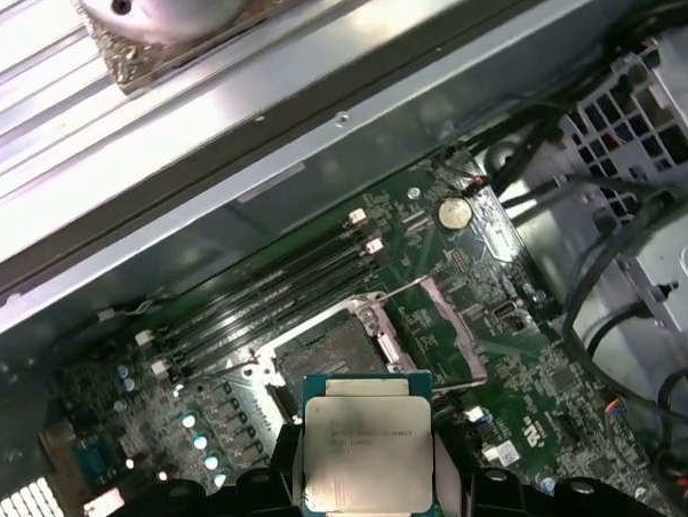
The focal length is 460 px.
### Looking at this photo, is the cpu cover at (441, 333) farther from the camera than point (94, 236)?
Yes.

